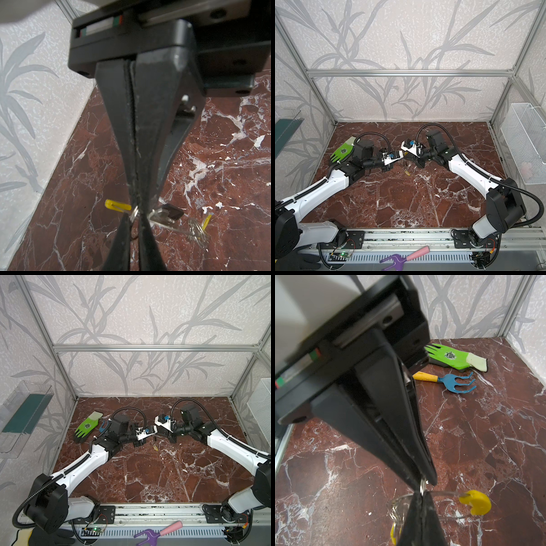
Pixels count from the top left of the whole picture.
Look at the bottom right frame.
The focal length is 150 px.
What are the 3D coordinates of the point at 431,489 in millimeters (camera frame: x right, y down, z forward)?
(41, 144, 293)

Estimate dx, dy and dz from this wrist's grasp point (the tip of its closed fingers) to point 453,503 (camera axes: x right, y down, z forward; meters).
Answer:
(0.077, 0.112, 0.186)

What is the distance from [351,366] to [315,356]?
0.021 meters

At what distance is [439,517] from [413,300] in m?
0.304

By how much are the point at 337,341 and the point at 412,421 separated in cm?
5.5

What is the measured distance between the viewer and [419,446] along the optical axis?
92 mm

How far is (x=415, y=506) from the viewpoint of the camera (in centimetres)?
7.8

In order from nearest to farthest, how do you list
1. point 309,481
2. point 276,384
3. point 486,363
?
point 276,384, point 309,481, point 486,363

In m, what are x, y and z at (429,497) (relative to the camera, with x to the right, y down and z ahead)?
(0.011, 0.045, 0.084)

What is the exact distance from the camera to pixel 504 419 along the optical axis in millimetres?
386

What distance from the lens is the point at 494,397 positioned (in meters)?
0.430

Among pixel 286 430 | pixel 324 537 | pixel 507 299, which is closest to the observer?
pixel 324 537

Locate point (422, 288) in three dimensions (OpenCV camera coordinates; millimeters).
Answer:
(42, -394, 527)

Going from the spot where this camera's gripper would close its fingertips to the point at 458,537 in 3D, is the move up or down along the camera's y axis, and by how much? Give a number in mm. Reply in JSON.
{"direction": "down", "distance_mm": 151}

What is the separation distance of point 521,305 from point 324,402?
76.3 centimetres

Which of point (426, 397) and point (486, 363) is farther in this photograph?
point (486, 363)

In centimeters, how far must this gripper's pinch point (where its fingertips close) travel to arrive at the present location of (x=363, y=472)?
25.0

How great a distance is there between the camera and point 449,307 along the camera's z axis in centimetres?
58.0

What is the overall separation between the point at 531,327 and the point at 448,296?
1.048 feet

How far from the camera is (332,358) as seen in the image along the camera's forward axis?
79 mm

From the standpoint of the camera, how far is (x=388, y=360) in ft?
0.248

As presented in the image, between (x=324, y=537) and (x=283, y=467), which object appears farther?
(x=283, y=467)

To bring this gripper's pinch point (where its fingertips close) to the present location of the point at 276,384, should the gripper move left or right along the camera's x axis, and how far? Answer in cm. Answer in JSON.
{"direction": "left", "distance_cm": 7.5}

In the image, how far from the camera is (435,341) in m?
0.584

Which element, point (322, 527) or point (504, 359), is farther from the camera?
point (504, 359)

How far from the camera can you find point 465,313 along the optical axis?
59.6cm

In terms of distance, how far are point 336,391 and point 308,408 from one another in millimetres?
25
